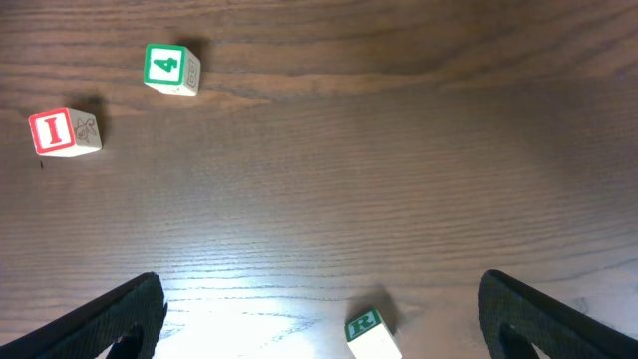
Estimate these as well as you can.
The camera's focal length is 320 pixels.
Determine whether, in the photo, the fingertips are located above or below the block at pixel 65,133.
below

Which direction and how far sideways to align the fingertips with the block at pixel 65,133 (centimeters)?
18.5cm to the left

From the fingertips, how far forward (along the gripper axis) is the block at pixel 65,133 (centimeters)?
15.4cm

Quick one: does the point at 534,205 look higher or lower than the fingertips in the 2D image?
higher

